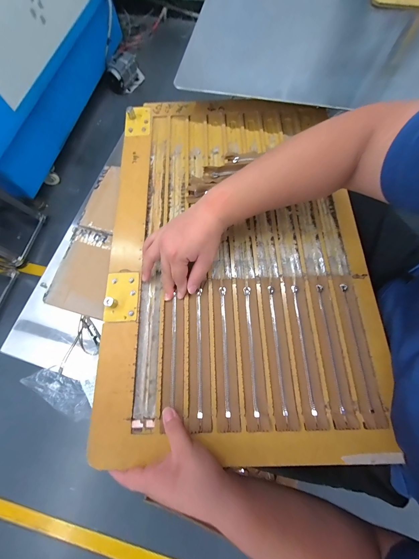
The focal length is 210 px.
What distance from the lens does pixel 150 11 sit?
5.746ft

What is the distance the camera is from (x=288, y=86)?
484mm

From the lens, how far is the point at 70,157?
4.709ft

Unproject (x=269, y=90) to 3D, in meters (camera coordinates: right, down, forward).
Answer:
(0.140, -0.442, 0.500)

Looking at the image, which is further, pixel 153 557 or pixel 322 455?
pixel 153 557

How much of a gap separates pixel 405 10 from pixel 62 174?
1682 millimetres

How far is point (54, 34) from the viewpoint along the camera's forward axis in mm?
1114

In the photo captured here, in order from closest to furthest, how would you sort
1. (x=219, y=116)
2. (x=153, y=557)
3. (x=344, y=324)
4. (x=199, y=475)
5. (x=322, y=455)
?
(x=199, y=475), (x=322, y=455), (x=344, y=324), (x=219, y=116), (x=153, y=557)

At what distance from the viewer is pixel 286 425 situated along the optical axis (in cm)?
30.2

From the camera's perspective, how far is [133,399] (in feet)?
1.05

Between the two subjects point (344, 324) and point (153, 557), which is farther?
point (153, 557)

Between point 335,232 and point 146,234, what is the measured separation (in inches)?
13.89

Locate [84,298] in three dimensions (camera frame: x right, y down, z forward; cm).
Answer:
(-22.0, 3.4, 37.7)

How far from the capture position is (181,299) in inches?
14.31

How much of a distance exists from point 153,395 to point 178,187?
1.251 feet

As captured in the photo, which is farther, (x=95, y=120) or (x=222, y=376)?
(x=95, y=120)

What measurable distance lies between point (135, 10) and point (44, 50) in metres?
1.23

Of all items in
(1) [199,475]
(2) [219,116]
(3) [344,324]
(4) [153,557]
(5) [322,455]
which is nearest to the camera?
(1) [199,475]

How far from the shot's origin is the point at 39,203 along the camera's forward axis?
131.4 centimetres

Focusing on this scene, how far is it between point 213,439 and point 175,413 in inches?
2.42

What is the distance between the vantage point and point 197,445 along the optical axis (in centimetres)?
28.9

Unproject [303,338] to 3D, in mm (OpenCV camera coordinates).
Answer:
(148, 94, 340)

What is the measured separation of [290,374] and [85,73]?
77.01 inches
